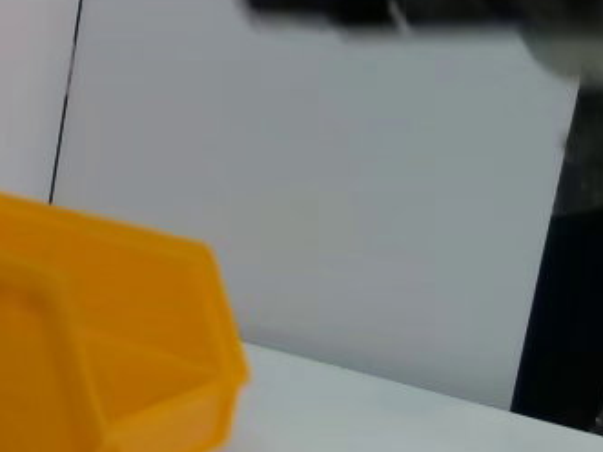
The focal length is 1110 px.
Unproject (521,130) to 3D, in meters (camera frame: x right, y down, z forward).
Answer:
(0.163, -0.072, 0.849)

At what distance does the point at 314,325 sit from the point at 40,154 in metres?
0.27

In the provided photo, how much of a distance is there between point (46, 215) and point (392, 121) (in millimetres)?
356

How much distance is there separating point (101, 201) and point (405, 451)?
1.204 ft

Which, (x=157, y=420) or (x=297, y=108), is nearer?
(x=157, y=420)

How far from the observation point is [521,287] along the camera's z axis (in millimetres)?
856

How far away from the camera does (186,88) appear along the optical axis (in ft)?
2.97

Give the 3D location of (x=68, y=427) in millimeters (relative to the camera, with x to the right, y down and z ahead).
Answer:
(-94, 82, 445)

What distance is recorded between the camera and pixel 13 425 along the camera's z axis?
0.46m

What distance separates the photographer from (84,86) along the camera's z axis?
92.4 centimetres

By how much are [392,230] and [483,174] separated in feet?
0.26

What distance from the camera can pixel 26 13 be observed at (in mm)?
842

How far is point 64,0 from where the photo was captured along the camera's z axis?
89.5cm

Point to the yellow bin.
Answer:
[19, 352]

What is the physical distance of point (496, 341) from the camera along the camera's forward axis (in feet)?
2.83

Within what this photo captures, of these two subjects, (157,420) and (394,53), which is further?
(394,53)

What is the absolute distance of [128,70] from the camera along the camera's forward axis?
0.91m
